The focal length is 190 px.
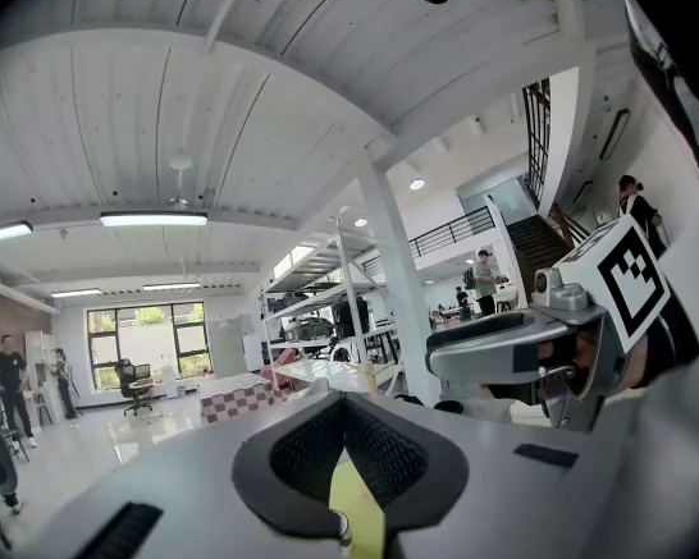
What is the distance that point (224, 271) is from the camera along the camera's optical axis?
383.0 cm

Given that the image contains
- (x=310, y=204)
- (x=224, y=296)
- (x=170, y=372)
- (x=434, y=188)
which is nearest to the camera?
(x=310, y=204)

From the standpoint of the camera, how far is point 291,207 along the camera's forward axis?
2751 mm

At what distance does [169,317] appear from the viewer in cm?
365.2

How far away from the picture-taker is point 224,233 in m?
2.84

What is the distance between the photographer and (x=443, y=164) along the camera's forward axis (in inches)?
233.11

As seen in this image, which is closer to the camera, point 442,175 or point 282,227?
point 282,227

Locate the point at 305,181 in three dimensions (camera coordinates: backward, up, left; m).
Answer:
(-2.296, 1.255, 0.548)

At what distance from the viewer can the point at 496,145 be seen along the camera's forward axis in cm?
497.8

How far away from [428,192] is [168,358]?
1028.4 cm

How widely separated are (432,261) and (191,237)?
7577 millimetres

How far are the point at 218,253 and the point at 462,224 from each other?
8110mm

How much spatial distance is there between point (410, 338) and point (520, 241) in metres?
6.11

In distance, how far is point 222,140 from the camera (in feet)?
4.58

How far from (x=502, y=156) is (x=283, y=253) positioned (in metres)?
8.19

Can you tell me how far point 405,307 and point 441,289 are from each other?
6.75 m

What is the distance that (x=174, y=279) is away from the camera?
3498 millimetres

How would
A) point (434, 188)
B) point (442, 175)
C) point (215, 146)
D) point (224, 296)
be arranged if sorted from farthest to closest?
point (434, 188) > point (442, 175) > point (224, 296) > point (215, 146)

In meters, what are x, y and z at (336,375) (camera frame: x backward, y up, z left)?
(-1.955, -1.054, 0.146)

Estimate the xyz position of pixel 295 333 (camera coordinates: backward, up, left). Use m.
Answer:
(-2.284, -0.666, 0.680)

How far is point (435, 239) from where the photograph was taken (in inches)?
292.25

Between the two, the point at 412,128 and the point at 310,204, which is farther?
the point at 310,204

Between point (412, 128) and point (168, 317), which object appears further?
point (168, 317)
